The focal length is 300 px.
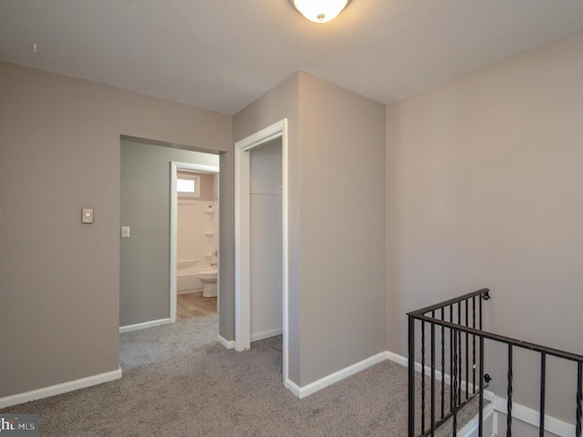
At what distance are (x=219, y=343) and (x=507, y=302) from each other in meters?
2.56

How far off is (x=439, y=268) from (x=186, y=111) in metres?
2.59

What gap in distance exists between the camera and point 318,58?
2028 millimetres

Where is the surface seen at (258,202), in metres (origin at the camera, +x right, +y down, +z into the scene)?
(-0.35, -0.17, 3.19)

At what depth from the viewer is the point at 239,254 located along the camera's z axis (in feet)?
9.58

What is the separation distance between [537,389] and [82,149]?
352 centimetres

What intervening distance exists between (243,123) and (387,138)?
4.48 feet

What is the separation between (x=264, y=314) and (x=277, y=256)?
64 cm

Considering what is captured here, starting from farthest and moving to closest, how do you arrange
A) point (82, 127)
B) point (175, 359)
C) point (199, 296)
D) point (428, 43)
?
1. point (199, 296)
2. point (175, 359)
3. point (82, 127)
4. point (428, 43)

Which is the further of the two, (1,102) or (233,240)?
(233,240)

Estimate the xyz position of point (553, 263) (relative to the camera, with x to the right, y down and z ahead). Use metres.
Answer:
(1.59, 0.27, 1.79)

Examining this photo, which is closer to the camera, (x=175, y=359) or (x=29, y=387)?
(x=29, y=387)

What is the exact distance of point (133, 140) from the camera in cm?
265

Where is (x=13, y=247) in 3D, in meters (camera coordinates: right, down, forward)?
(-1.88, 0.20, 2.08)

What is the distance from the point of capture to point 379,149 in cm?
272

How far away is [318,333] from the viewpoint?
224 cm

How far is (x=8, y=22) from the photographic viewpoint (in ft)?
5.51

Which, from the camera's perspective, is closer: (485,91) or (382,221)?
(485,91)

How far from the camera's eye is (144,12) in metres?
1.60

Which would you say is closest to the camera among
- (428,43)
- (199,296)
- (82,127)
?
(428,43)

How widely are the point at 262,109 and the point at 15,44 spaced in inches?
63.4

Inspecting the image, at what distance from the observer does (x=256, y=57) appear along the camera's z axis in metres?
2.02

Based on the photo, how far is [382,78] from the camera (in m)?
2.30
